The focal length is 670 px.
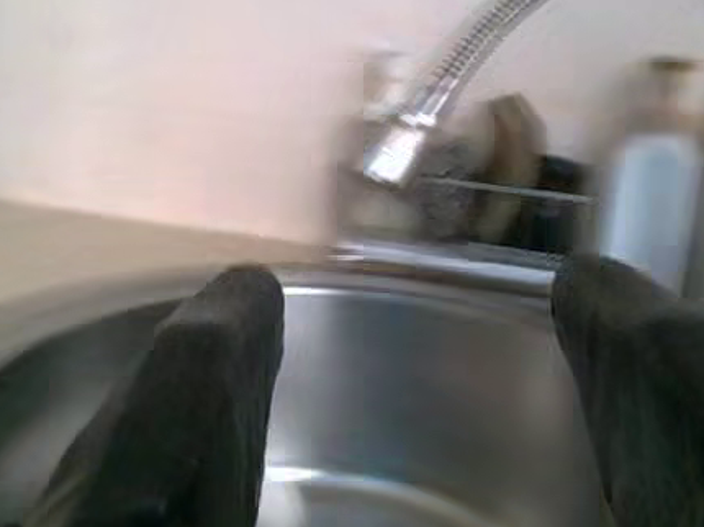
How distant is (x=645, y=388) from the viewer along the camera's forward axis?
0.07 metres

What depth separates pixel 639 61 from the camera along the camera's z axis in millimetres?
525

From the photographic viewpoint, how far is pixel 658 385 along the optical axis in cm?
6.9

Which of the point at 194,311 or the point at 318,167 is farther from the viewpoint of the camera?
the point at 318,167

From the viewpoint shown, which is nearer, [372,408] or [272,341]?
[272,341]

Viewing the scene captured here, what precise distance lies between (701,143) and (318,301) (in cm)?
31.1

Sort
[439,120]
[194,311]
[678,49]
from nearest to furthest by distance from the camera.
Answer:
[194,311] < [439,120] < [678,49]

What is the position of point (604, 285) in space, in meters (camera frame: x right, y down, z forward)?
(0.035, 0.003, 0.090)

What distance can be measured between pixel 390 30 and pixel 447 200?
16.5cm

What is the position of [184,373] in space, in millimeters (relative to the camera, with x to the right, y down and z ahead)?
(-17, 11, 66)

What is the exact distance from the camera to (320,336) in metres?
0.53

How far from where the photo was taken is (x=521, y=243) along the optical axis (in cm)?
52.5

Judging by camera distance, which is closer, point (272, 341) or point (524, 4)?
point (272, 341)

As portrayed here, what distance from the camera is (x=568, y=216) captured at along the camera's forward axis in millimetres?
516

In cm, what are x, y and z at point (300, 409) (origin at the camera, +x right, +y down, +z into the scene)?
(-4.0, 11.4, 52.6)

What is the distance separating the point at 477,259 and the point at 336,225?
157 millimetres

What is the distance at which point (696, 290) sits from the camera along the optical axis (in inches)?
17.37

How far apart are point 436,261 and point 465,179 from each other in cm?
6.9

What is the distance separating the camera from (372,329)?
0.53 metres

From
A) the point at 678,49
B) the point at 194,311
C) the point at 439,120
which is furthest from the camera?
the point at 678,49

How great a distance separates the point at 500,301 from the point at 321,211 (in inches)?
7.87

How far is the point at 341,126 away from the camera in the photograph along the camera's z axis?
606 mm
